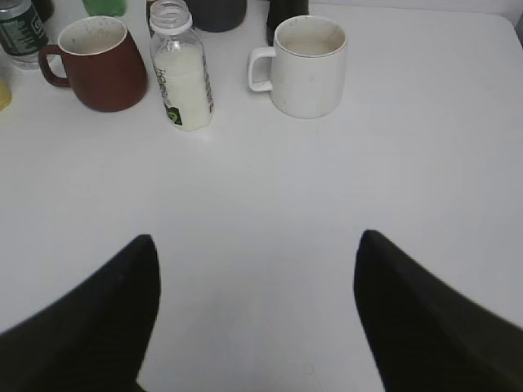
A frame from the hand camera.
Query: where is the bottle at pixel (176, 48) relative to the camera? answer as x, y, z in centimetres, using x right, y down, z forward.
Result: (-8.3, -12.7, 38.7)
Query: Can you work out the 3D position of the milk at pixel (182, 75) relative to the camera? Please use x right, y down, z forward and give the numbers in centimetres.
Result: (-8.1, -10.6, 40.3)
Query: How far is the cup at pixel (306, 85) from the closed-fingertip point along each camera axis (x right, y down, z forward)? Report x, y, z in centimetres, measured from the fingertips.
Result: (4.8, -13.1, 32.0)
